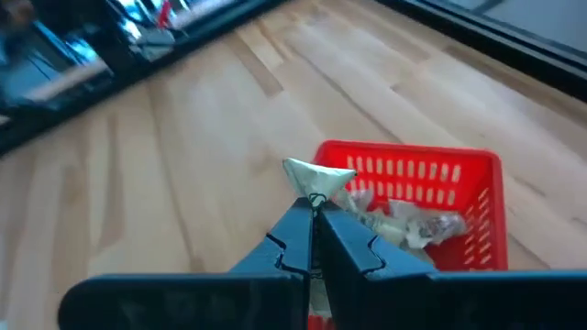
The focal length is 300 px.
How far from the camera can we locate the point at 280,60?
1.322 feet

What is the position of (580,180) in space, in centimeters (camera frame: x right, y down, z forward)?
(20.2, 1.2, 20.7)

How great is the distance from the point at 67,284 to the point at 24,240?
109 millimetres

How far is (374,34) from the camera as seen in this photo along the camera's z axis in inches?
14.89

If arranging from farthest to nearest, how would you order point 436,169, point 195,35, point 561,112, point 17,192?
point 195,35
point 17,192
point 561,112
point 436,169

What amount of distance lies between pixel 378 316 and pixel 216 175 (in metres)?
0.272

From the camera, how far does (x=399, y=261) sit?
0.064 m

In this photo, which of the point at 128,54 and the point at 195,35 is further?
the point at 195,35

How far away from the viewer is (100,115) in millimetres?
458

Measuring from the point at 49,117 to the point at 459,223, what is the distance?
0.566 metres

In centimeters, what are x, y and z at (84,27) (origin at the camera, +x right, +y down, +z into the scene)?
(-28.9, -19.1, 41.3)

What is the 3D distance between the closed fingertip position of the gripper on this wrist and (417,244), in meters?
0.105

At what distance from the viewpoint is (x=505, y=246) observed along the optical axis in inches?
5.79

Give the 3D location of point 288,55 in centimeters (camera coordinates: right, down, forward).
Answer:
(-0.5, -14.7, 40.5)

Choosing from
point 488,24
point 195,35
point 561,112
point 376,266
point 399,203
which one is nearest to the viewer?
point 376,266

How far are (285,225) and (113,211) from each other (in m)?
0.310

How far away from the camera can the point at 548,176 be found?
21.5 centimetres

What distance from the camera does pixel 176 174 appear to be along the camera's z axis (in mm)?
329

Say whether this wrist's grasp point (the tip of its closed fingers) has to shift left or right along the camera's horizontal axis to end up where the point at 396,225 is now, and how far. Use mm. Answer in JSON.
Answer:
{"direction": "right", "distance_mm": 55}

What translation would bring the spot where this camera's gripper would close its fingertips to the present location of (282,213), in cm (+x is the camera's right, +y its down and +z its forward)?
(-1.8, 2.5, 15.2)

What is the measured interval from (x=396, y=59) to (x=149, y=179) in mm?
312

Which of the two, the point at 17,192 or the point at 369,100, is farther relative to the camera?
the point at 17,192

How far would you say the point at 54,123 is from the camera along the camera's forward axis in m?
0.467

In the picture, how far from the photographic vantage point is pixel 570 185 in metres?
0.207

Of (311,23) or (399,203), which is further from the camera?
(311,23)

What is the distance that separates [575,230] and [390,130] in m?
0.148

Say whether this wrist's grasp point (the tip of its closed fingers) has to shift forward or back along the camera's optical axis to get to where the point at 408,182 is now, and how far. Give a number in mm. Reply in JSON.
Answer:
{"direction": "forward", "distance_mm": 106}
